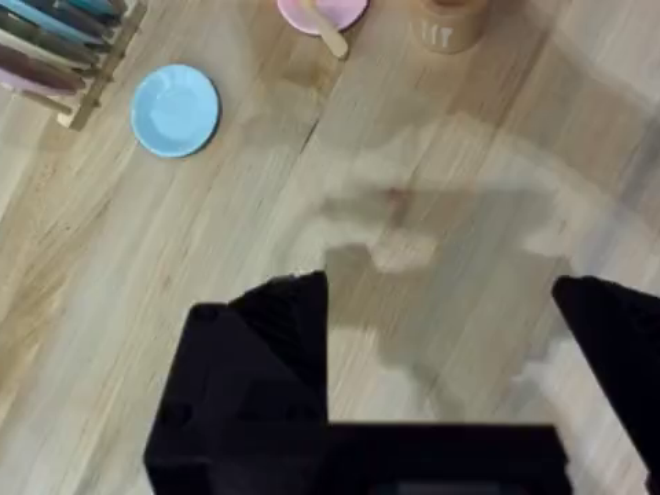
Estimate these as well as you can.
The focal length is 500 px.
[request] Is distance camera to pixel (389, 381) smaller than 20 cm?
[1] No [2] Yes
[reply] [1] No
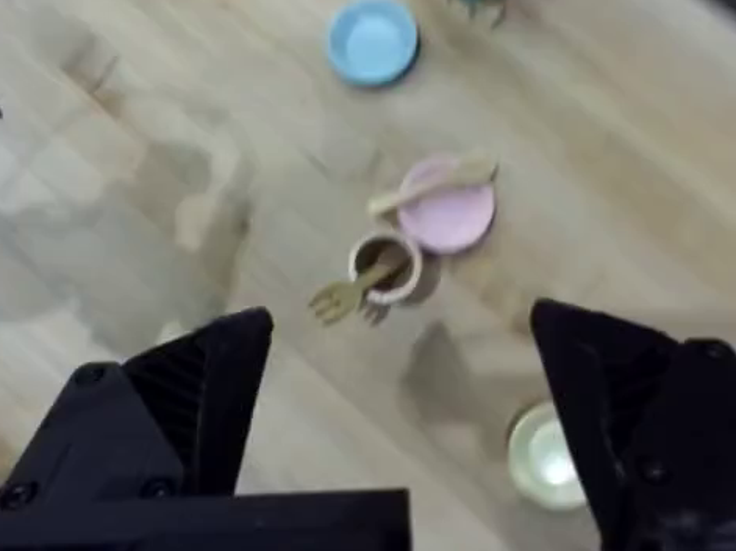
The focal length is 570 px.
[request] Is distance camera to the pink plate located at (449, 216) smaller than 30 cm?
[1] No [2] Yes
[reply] [1] No
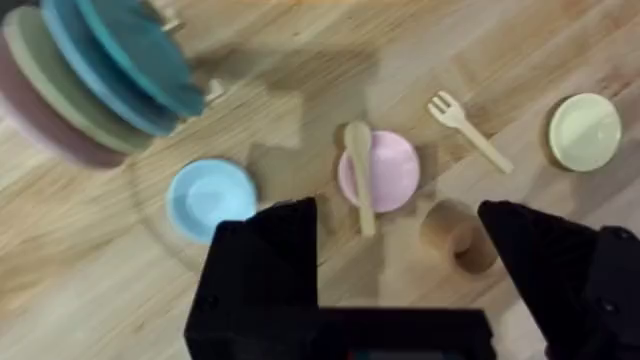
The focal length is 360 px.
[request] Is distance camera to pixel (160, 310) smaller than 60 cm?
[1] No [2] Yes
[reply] [2] Yes
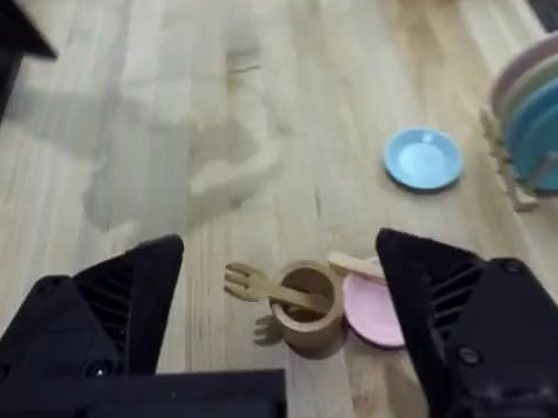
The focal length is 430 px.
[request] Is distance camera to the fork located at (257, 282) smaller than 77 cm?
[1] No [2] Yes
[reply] [2] Yes
